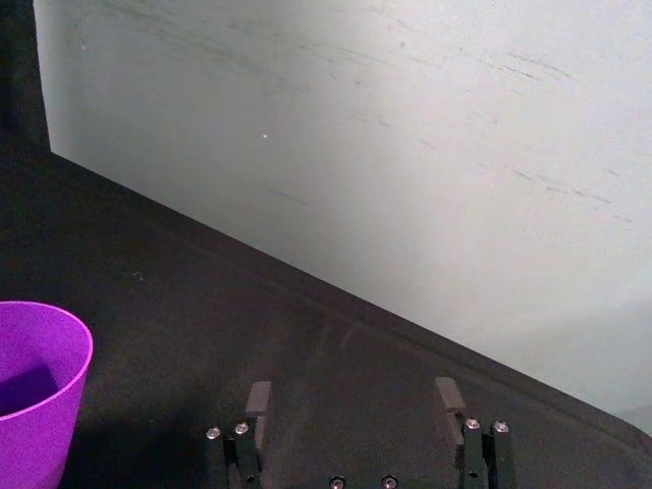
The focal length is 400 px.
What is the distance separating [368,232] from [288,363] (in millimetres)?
433

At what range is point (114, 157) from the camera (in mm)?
836

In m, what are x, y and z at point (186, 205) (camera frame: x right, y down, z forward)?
(-0.285, -0.083, 0.826)

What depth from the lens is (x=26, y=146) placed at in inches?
18.72

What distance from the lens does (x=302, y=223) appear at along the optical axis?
0.757 metres

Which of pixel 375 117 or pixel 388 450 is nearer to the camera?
pixel 388 450

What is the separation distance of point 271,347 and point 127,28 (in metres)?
0.690

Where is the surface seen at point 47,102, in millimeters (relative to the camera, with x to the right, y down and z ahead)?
(-586, -302, 838)

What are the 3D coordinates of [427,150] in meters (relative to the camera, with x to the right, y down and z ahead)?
(0.162, -0.151, 0.636)

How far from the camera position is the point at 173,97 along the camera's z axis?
73.7 centimetres

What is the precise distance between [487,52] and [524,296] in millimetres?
397

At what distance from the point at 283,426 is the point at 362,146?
1.616 feet

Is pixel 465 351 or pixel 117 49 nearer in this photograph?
pixel 465 351

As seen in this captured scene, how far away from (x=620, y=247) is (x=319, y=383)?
549 mm

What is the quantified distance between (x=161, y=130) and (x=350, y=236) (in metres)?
0.420

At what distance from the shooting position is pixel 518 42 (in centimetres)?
54.5

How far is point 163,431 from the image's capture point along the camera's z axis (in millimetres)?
256

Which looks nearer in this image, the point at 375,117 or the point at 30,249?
the point at 30,249

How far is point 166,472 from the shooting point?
0.784ft

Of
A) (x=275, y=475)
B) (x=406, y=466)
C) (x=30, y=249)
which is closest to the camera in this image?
(x=275, y=475)

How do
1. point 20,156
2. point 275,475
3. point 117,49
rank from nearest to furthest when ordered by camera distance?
point 275,475, point 20,156, point 117,49

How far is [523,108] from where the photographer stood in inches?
22.53

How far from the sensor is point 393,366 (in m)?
0.354
